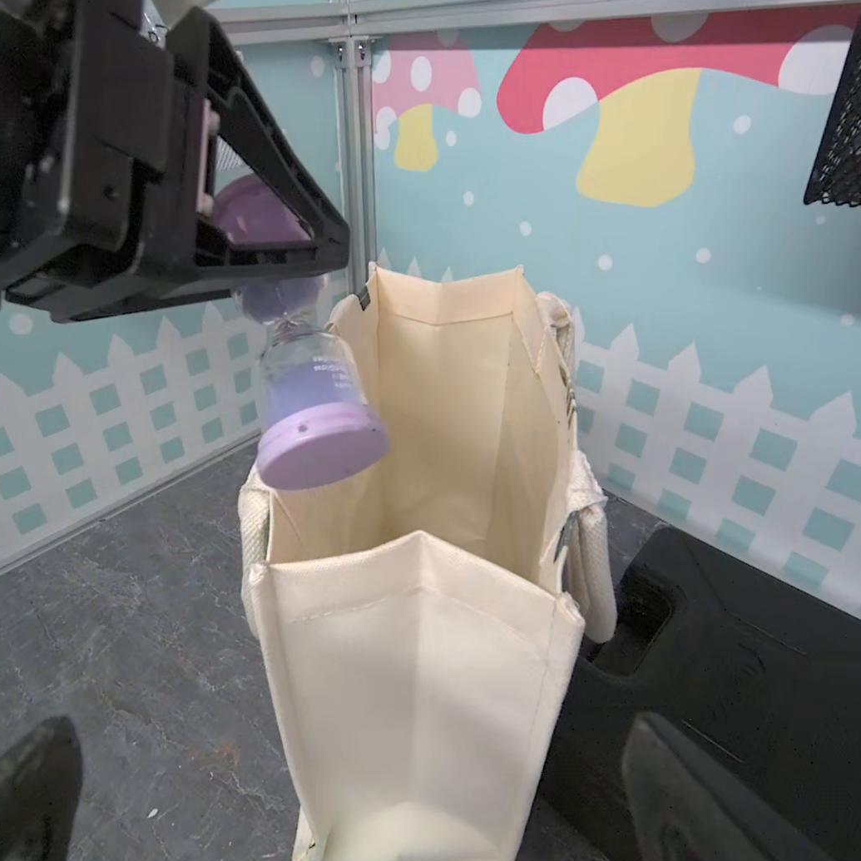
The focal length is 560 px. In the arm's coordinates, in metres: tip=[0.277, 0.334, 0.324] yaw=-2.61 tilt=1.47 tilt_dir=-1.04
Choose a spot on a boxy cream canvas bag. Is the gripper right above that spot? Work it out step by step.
Boxy cream canvas bag: pixel (415, 692)
Spot straight below the gripper: below the image
Error right in the image ~ 0.020 m
Error up in the image ~ 0.110 m
Image right, in the arm's axes = (cos(yaw), sin(yaw)) = (cos(-2.61), sin(-2.61)) = (-0.862, -0.507)
Image up, in the arm's axes = (-sin(yaw), cos(yaw)) = (0.507, -0.862)
Move = error right * image right + error up * image up = 0.020 * (-0.862, -0.507) + 0.110 * (0.507, -0.862) = (0.039, -0.105) m
Target = tip + move = (0.277, 0.334) + (0.039, -0.105) = (0.316, 0.229) m
Length of the move = sqrt(0.039**2 + (-0.105)**2) = 0.112 m
Lined up (within 0.02 m)? 0.112 >= 0.02, so no
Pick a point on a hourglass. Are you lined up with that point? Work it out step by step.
Hourglass: pixel (319, 408)
Spot straight below the gripper: below the image
Error right in the image ~ -0.013 m
Error up in the image ~ 0.108 m
Image right, in the arm's axes = (cos(yaw), sin(yaw)) = (cos(-2.61), sin(-2.61)) = (-0.862, -0.507)
Image up, in the arm's axes = (-sin(yaw), cos(yaw)) = (0.507, -0.862)
Move = error right * image right + error up * image up = -0.013 * (-0.862, -0.507) + 0.108 * (0.507, -0.862) = (0.066, -0.087) m
Target = tip + move = (0.277, 0.334) + (0.066, -0.087) = (0.343, 0.247) m
Length of the move = sqrt(0.066**2 + (-0.087)**2) = 0.109 m
Lined up (within 0.02 m)? 0.109 >= 0.02, so no
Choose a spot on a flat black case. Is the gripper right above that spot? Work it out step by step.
Flat black case: pixel (779, 692)
Spot straight below the gripper: below the image
Error right in the image ~ 0.260 m
Error up in the image ~ 0.171 m
Image right, in the arm's axes = (cos(yaw), sin(yaw)) = (cos(-2.61), sin(-2.61)) = (-0.862, -0.507)
Image up, in the arm's axes = (-sin(yaw), cos(yaw)) = (0.507, -0.862)
Move = error right * image right + error up * image up = 0.260 * (-0.862, -0.507) + 0.171 * (0.507, -0.862) = (-0.137, -0.279) m
Target = tip + move = (0.277, 0.334) + (-0.137, -0.279) = (0.140, 0.055) m
Length of the move = sqrt((-0.137)**2 + (-0.279)**2) = 0.311 m
Lined up (within 0.02 m)? 0.311 >= 0.02, so no
